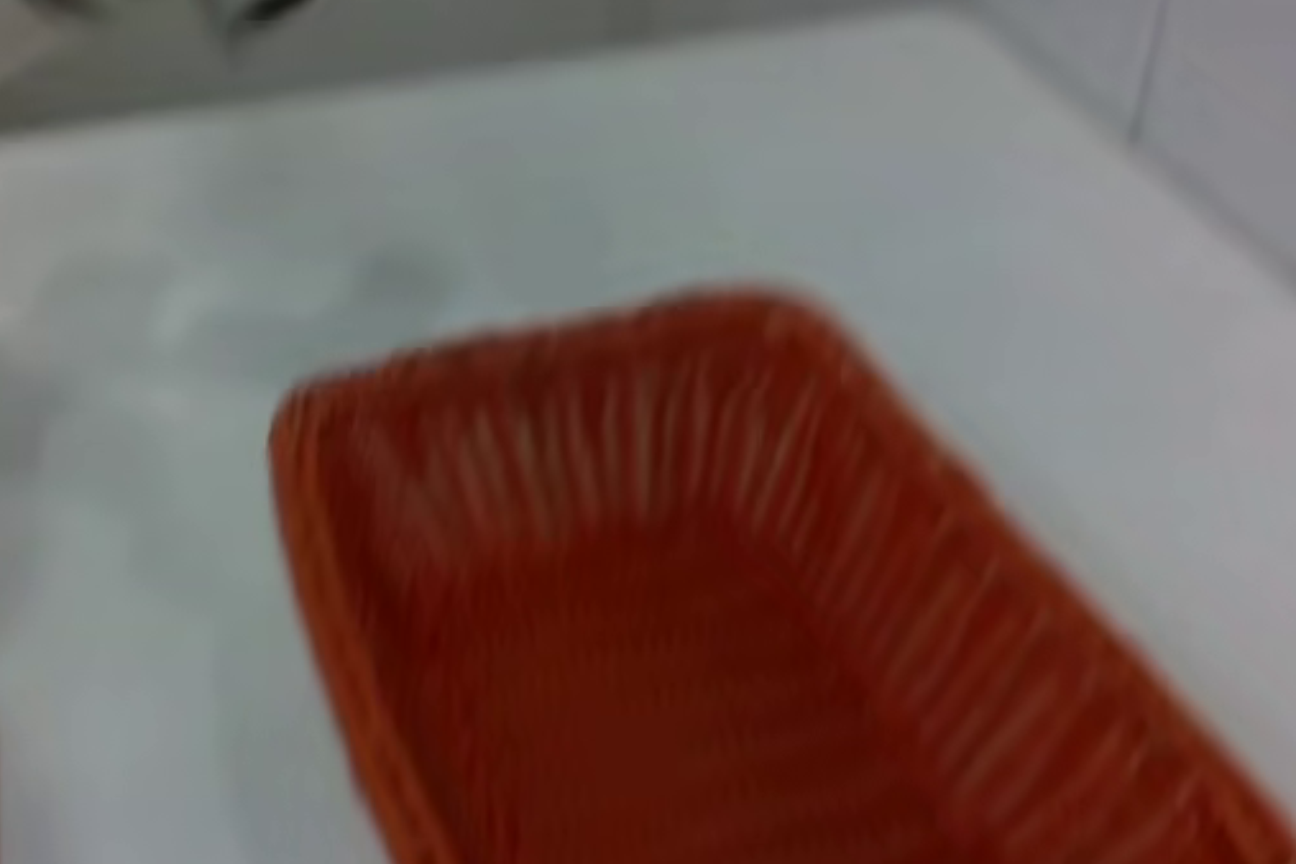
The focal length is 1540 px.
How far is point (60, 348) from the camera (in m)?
0.684
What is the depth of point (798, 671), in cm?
50.5
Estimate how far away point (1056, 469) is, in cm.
60.3
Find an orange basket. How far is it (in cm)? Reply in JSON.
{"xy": [788, 811], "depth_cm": 46.3}
